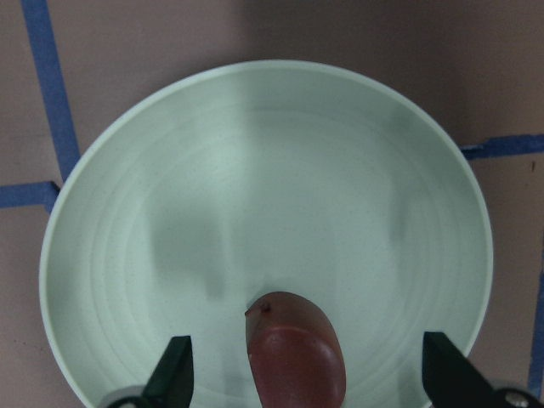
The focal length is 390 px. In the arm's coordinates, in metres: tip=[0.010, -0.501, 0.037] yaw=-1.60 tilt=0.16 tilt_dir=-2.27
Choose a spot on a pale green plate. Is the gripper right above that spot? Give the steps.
Pale green plate: pixel (256, 178)
Spot straight below the gripper: (303, 343)
Offset right in the image: about -0.015 m
Offset up in the image: about 0.065 m
Image right, in the arm's axes = (cos(yaw), sin(yaw)) = (cos(-1.60), sin(-1.60)) = (-0.029, -1.000)
Image up, in the arm's axes = (-sin(yaw), cos(yaw)) = (1.000, -0.029)
Move = offset right * image right + offset up * image up = -0.015 * (-0.029, -1.000) + 0.065 * (1.000, -0.029) = (0.065, 0.013) m
Target = tip + move = (0.010, -0.501) + (0.065, 0.013) = (0.075, -0.488) m
Length of the move = sqrt(0.065^2 + 0.013^2) = 0.066 m
Lined up (within 0.02 m)? 0.066 >= 0.02, so no
